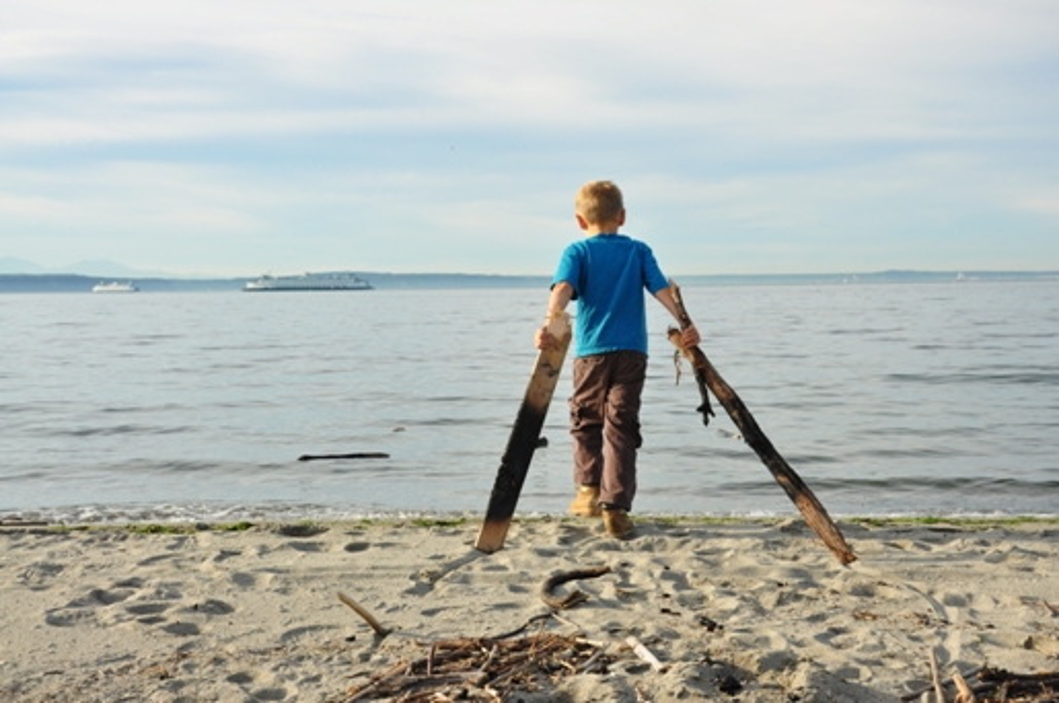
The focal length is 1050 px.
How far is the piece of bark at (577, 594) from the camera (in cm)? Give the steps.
Edges: (545, 580), (611, 572)
Physical size ≈ 31.7 cm
Size in pixels = √((611 - 545)² + (580 - 572)²) = 66 px
Depth = focal length × physical size / size in pixels = 1050 × 31.7 / 66 = 504.3 cm
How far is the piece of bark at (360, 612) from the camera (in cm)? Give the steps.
Edges: (336, 593), (387, 635)
Physical size ≈ 28.2 cm
Size in pixels = √((387 - 336)² + (635 - 593)²) = 66 px
Depth = focal length × physical size / size in pixels = 1050 × 28.2 / 66 = 448.6 cm
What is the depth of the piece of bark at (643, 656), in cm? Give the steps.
Edges: (626, 637), (662, 671)
Physical size ≈ 18.6 cm
Size in pixels = √((662 - 626)² + (671 - 637)²) = 50 px
Depth = focal length × physical size / size in pixels = 1050 × 18.6 / 50 = 390.6 cm
